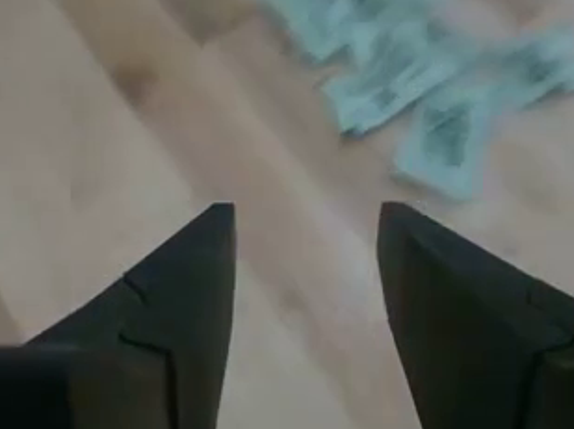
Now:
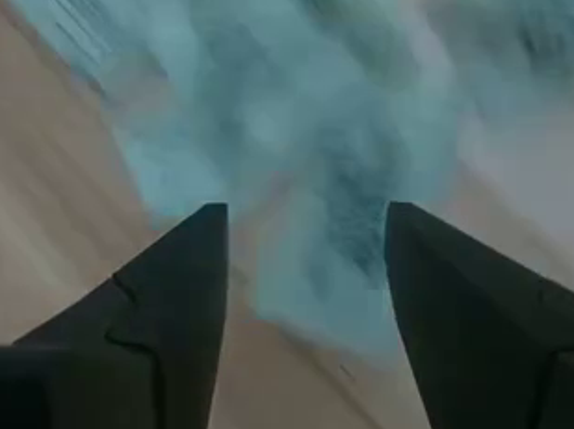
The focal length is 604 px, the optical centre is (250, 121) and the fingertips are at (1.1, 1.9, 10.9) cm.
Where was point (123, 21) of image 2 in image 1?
[334, 33]
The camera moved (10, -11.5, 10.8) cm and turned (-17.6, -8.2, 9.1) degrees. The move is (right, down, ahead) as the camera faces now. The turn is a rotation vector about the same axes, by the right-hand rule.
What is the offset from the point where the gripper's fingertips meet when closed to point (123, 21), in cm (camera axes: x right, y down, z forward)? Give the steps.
Same point in image 1: (334, 33)
Lens distortion: small
With the camera's turn undone = (334, 33) rotated by (17.6, 8.2, -9.1) degrees = (405, -200)
Parallax in x = 405 - 123 = 282 px
Pixels from centre = 405 - 250 = 155 px
Depth = (focal length × move right - pixels from centre × move ahead) / parallax = (604 × 10 - 155 × 10.8) / 282 = (6040 - 1674) / 282 = 4366 / 282 = 15.5 cm
Right of the camera = (x - centre x) × depth / focal length = (123 - 250) × 15.5 / 604 = -3.3 cm
Down from the camera = (y - centre y) × depth / focal length = (21 - 121) × 15.5 / 604 = -2.6 cm
Offset = (right, down, depth) - fingertips = (-3.3, -2.6, 15.5) - (1.1, 1.9, 10.9) = (-4.4, -4.5, 4.6) cm
Would the fingertips close on that exact spot? no
